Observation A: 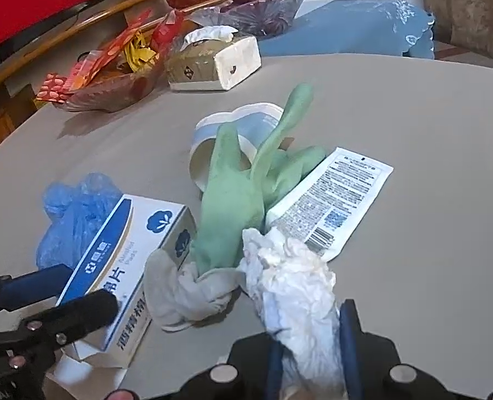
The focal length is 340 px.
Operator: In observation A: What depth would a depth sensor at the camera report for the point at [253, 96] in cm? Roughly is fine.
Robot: 40 cm.
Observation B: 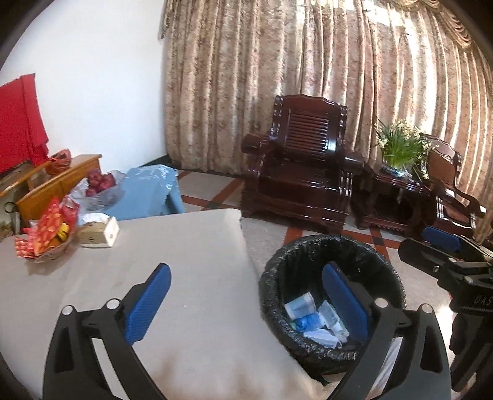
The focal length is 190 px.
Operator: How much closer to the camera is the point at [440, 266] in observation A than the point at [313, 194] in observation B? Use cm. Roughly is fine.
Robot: 105 cm.
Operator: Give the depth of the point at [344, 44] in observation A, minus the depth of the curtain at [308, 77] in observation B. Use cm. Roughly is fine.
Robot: -91 cm.
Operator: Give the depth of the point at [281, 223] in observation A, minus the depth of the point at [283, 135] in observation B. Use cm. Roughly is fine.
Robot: -146 cm.
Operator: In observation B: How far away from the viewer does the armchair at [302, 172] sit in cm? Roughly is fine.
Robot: 141 cm.
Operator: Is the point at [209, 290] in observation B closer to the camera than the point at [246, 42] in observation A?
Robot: Yep.
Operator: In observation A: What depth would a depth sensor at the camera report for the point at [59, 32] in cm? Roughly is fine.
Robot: 120 cm.
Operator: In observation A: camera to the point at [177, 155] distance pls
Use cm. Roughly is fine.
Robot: 33 cm.
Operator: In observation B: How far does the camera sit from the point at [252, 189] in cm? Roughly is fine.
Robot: 136 cm.
